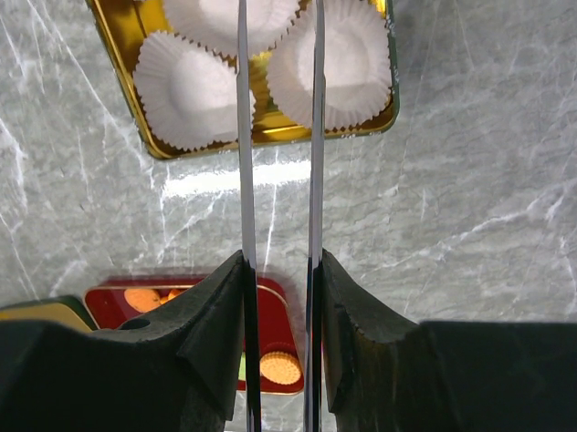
Question: Quick one: depth of the spot at (43, 95)?
Answer: The camera sees the spot at (43, 95) at a depth of 30.6cm.

Question: Find the distance between the spot at (160, 169) and the camera.
Answer: The spot at (160, 169) has a depth from the camera of 32.1cm.

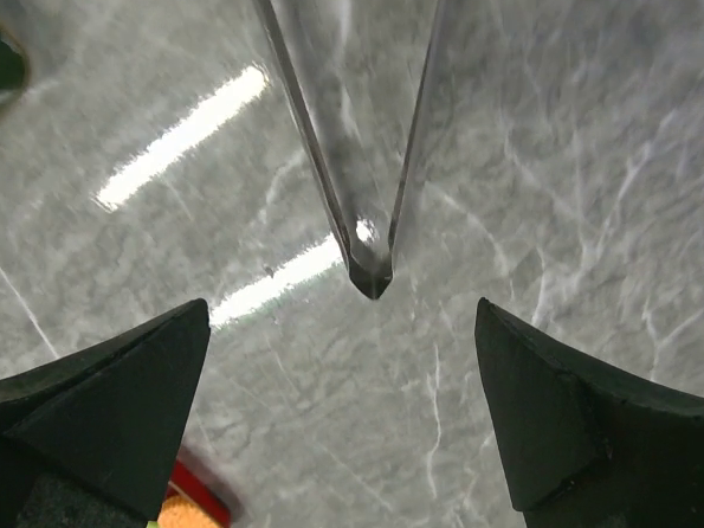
Question: Quick one: depth of the spot at (173, 323)?
Answer: The camera sees the spot at (173, 323) at a depth of 12.4cm.

Question: Find the distance between the spot at (207, 523) and the camera.
Answer: The spot at (207, 523) has a depth from the camera of 33.7cm.

